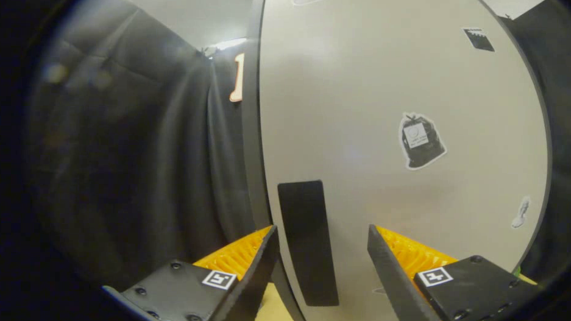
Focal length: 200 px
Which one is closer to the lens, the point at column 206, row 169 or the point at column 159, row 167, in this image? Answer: point at column 159, row 167
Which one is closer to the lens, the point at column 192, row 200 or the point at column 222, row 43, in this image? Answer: point at column 192, row 200
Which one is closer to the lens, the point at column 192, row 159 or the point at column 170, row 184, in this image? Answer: point at column 170, row 184
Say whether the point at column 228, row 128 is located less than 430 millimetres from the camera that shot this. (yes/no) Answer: no
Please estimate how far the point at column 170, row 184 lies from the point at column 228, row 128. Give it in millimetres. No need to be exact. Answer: 342
